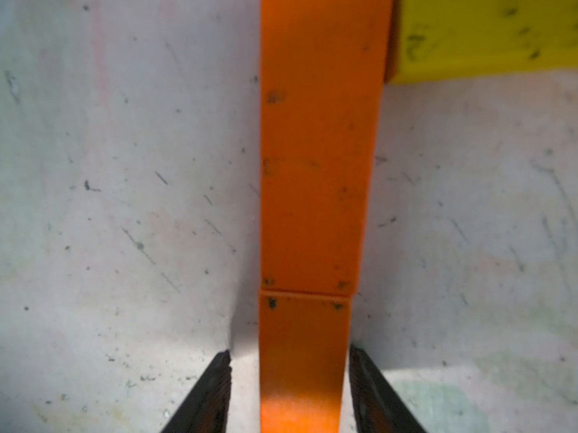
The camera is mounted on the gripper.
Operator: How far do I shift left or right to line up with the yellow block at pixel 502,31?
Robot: 46 mm right.
